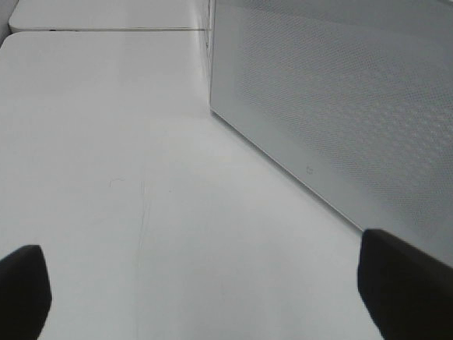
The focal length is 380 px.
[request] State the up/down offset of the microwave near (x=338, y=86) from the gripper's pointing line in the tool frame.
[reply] up by 18 mm
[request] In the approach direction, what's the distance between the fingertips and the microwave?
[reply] 259 mm
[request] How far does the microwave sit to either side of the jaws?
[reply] right by 128 mm
